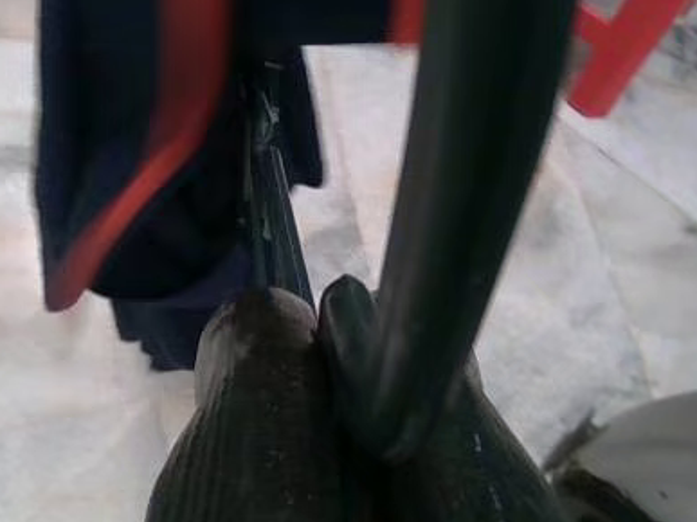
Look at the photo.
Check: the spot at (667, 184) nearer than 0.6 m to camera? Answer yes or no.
No

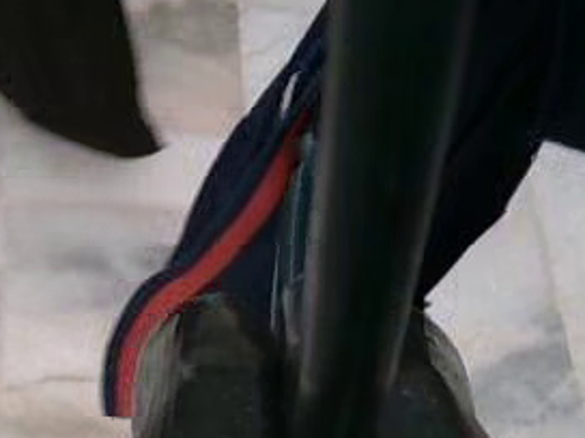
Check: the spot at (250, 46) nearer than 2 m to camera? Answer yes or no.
Yes

